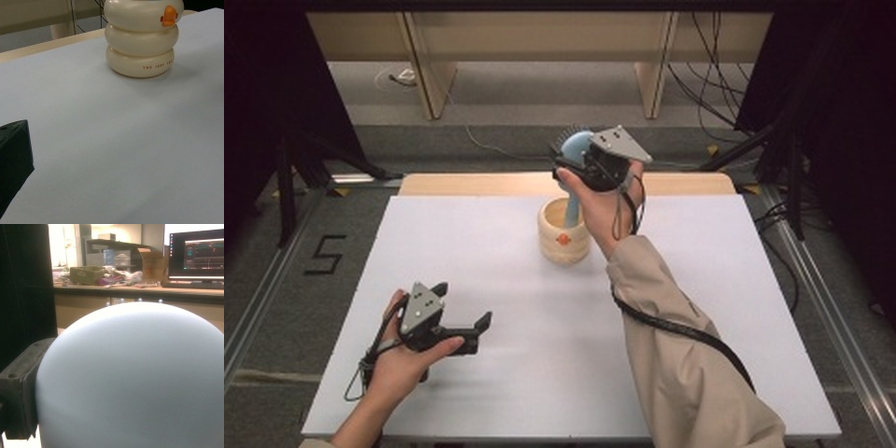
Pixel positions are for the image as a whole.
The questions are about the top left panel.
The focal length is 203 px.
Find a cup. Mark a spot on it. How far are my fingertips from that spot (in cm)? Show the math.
Where the fingertips would meet: at (130, 125), depth: about 11.4 cm
Cup: at (144, 42), depth: about 26.0 cm
Forward = object depth - fingertip depth = 26.0 - 11.4 = 14.6 cm
Right of the fingertips: about 3.1 cm
Down from the fingertips: about -9.7 cm
Straight-line distance = sqrt(forward^2 + right^2 + down^2) = sqrt(14.6^2 + 3.1^2 + (-9.7)^2) = 17.8 cm
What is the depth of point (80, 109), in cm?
24.7
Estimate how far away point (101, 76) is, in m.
0.308
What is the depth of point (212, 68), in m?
0.327
